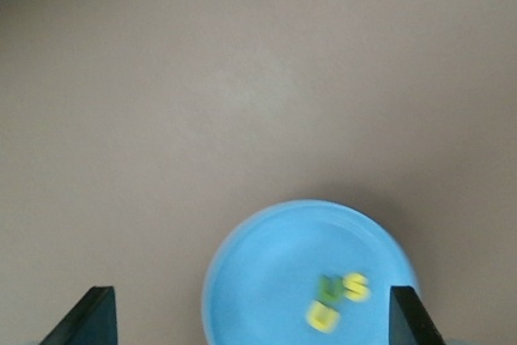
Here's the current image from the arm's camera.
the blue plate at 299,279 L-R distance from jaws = 0.025 m right
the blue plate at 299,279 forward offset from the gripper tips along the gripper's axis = 0.273 m
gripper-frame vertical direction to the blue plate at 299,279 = down
